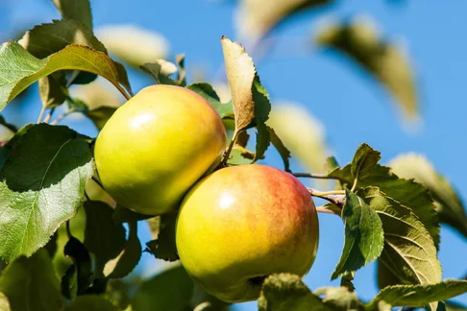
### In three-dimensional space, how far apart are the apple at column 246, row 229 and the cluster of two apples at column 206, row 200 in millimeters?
27 mm

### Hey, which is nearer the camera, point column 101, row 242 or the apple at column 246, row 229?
the apple at column 246, row 229

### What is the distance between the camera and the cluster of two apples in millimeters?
505 mm

